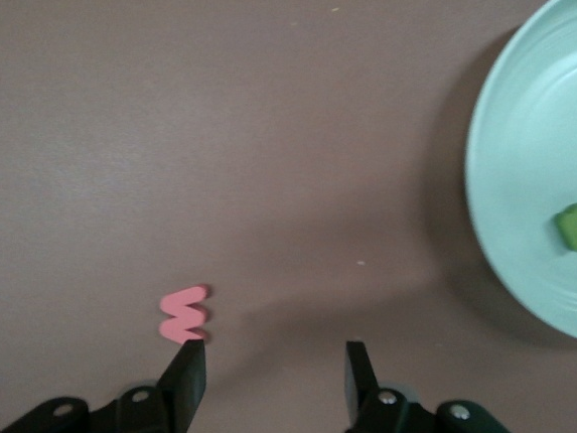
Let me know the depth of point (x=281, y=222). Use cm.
22.0
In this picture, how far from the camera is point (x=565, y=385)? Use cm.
22.8
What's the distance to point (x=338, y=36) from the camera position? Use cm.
21.1
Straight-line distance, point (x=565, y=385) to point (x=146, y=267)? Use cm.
25.9
